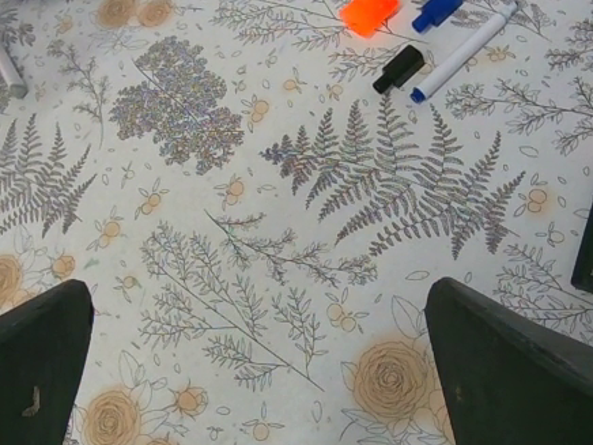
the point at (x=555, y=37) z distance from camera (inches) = 13.8
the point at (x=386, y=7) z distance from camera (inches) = 15.1
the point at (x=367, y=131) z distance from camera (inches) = 14.4
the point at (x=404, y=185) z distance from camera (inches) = 13.6
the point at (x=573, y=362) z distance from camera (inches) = 3.6
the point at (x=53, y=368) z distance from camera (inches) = 4.7
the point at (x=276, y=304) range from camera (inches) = 13.6
